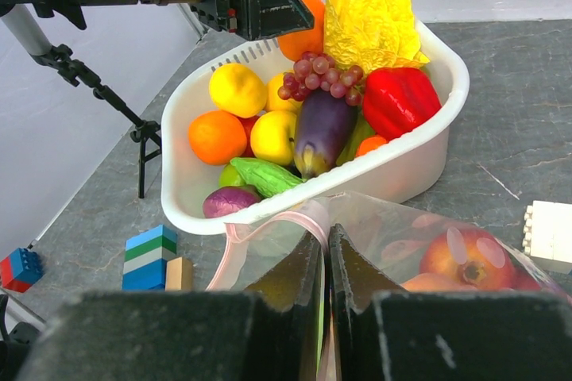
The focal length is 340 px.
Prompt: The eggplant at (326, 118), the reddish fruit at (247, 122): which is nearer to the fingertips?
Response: the eggplant

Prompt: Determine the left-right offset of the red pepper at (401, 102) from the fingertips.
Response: right by 0.073 meters

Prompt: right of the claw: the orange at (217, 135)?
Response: no

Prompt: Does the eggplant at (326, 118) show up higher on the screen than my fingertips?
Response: yes

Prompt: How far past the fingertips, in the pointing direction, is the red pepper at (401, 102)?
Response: about 0.200 meters

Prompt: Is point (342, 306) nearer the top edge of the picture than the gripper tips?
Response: no

